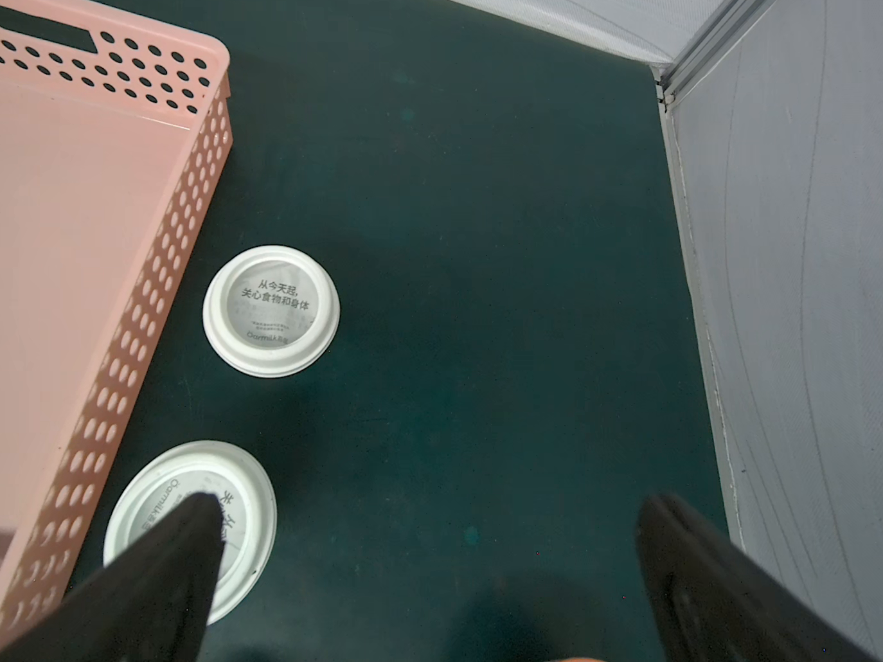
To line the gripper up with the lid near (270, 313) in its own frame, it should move 9.0 centimetres to the left and 4.4 centimetres down.
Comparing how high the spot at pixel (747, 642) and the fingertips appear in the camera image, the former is lower.
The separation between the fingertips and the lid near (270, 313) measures 18.3 centimetres.
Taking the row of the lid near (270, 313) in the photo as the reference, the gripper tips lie below it.
